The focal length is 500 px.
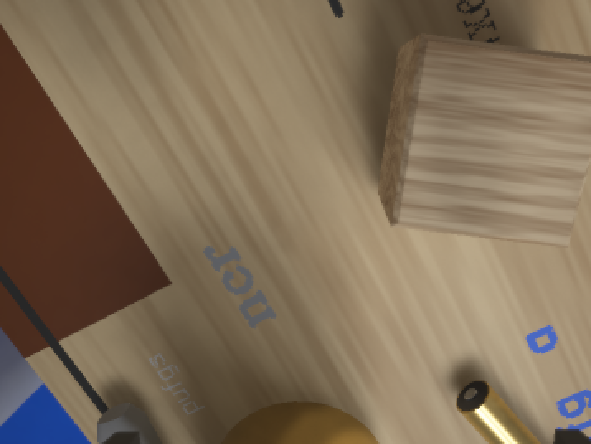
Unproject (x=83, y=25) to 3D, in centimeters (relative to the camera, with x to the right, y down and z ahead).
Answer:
(-6.2, -5.8, 15.5)

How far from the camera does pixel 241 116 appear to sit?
6.23 inches

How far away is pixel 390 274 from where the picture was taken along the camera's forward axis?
168 mm

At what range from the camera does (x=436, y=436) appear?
0.18m

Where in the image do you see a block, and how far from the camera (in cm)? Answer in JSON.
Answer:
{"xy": [491, 139], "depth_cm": 11.1}

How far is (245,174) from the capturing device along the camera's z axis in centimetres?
16.3

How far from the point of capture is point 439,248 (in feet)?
0.54

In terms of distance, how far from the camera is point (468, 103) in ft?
0.36

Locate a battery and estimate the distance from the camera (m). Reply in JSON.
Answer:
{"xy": [507, 436], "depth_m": 0.165}

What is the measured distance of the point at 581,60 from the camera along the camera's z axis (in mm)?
105

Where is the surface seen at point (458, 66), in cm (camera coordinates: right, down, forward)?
(3.6, -3.4, 10.7)

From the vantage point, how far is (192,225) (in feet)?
0.55
